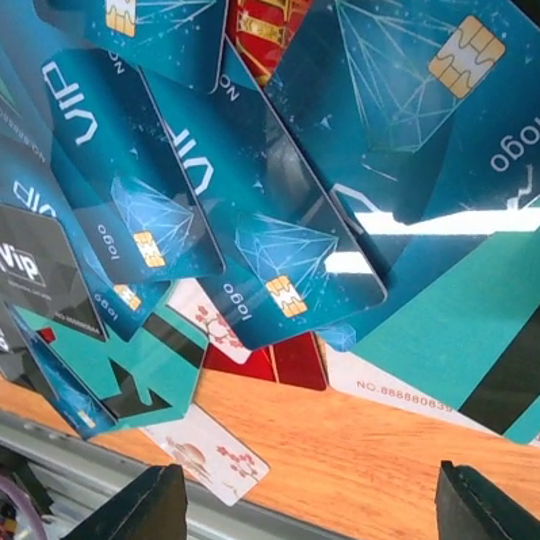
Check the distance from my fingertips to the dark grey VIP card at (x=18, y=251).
About 166 mm
